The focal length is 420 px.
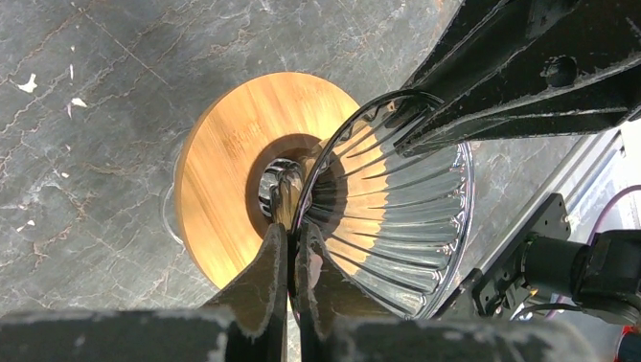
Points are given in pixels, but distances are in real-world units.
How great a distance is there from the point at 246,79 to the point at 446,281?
0.612ft

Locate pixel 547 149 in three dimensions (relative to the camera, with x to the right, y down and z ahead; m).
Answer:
(0.286, -0.039, 0.537)

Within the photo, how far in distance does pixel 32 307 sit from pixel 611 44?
0.918 ft

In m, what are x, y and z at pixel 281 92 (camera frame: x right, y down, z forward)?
(-0.019, -0.043, 0.199)

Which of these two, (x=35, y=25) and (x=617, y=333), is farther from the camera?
(x=617, y=333)

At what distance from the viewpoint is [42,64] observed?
21.9 centimetres

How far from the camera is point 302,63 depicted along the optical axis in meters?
0.316

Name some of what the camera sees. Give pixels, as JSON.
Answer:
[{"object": "glass dripper", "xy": [409, 209]}]

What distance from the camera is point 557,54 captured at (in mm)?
108

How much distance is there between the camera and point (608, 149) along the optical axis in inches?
25.14

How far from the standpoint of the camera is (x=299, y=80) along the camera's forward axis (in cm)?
20.4

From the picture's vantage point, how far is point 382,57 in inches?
14.32

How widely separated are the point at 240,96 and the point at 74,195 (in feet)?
0.408

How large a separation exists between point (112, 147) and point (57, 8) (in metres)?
0.081

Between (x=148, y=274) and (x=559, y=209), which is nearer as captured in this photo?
(x=148, y=274)

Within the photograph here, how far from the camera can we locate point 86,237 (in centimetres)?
23.7

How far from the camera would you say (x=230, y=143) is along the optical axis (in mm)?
186

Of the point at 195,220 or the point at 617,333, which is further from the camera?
the point at 617,333
